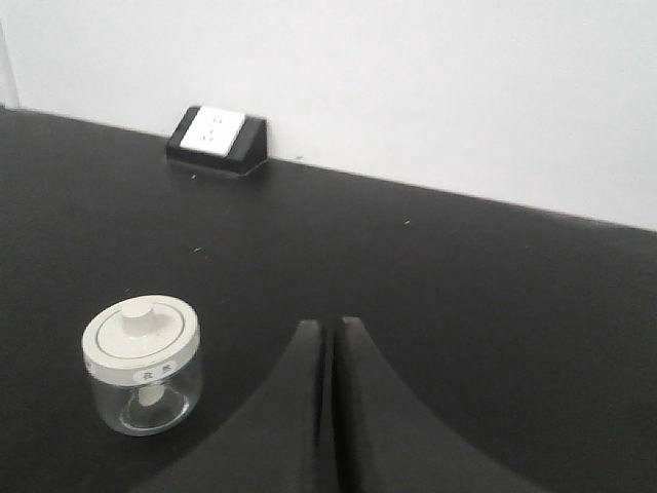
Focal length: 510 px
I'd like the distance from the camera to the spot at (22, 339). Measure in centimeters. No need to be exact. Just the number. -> 47
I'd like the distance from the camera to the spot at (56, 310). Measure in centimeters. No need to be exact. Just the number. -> 50
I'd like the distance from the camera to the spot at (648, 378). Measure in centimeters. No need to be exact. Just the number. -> 47
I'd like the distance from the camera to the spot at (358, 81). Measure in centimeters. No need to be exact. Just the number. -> 77
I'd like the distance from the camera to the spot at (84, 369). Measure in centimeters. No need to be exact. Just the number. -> 44
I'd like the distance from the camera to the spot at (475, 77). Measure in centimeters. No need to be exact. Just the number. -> 71
